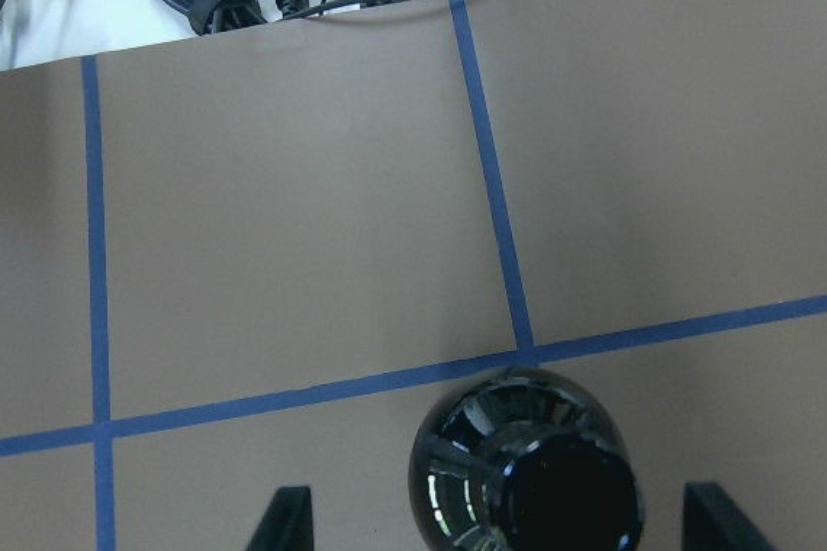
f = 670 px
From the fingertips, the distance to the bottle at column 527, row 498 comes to 4 centimeters.
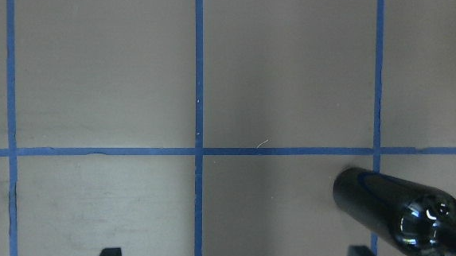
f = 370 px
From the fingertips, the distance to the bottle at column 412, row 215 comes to 25 centimeters.
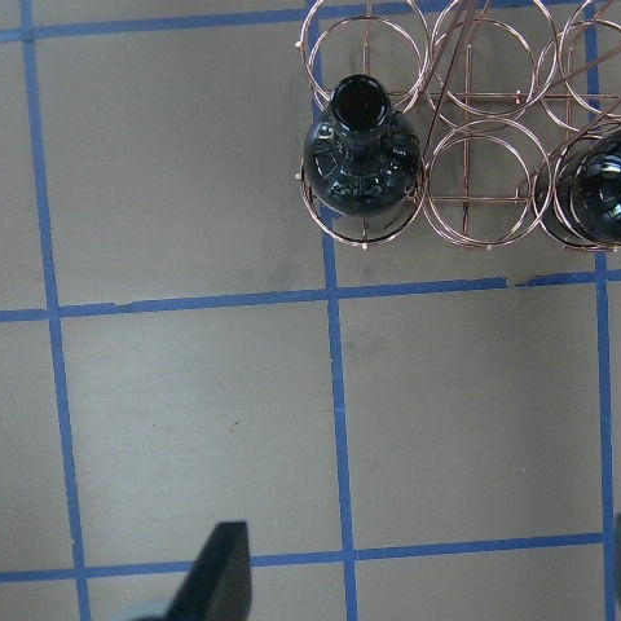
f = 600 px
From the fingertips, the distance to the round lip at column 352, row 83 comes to 19 centimeters.
